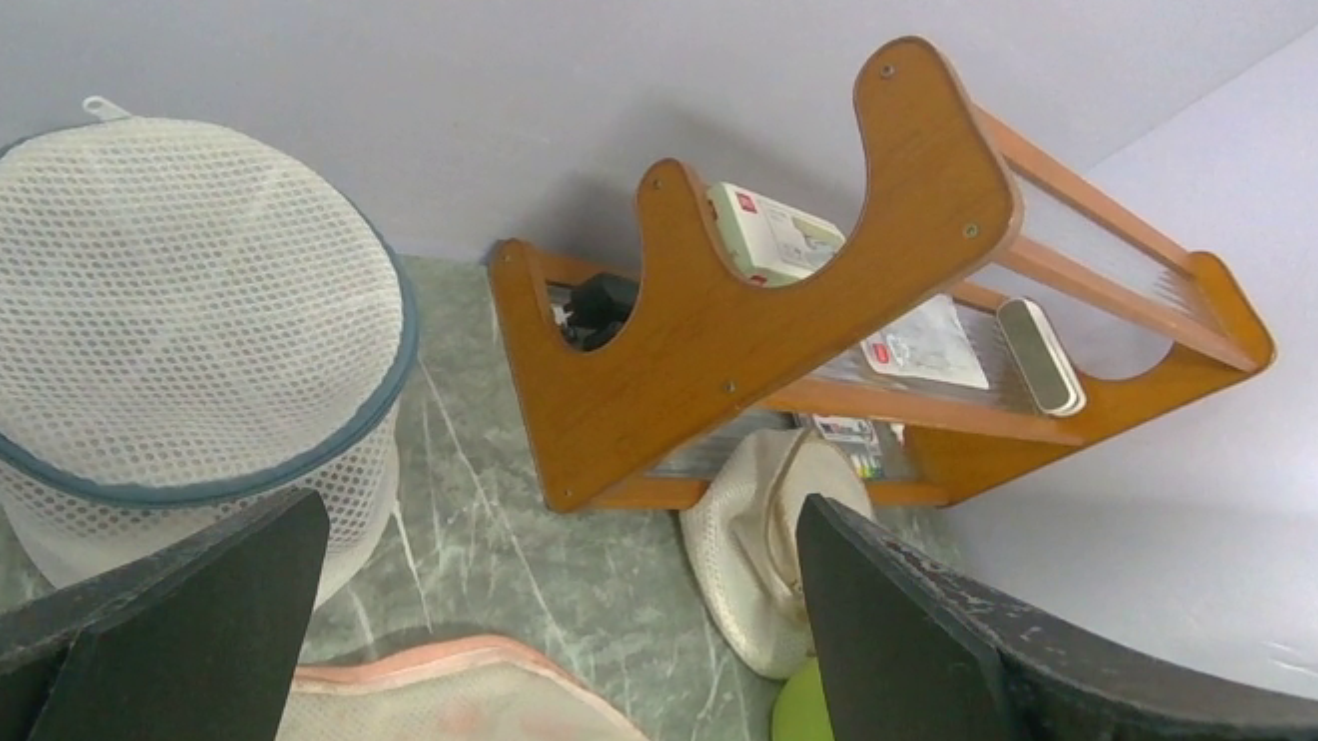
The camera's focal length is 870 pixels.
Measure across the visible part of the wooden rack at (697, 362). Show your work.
Real span ≈ 38.4 cm
Edges: (532, 444), (1103, 195)
Apparent span = √((1103 − 532)² + (444 − 195)²) = 623 px
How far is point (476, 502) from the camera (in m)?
0.49
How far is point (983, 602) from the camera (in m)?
0.10
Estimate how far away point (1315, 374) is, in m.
0.69
